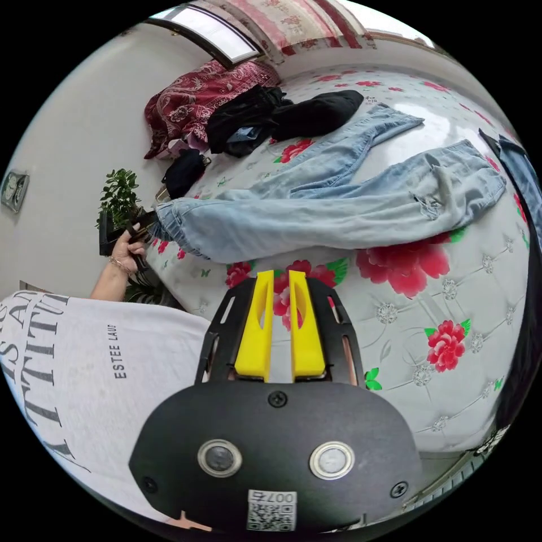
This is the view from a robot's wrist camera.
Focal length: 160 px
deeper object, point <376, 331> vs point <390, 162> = point <390, 162>
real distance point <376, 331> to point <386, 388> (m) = 0.114
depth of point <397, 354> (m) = 0.214
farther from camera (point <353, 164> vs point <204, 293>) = point <204, 293>
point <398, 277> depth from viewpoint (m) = 0.248
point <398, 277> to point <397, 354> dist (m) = 0.143
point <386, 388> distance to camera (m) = 0.204
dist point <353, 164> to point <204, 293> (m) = 0.606
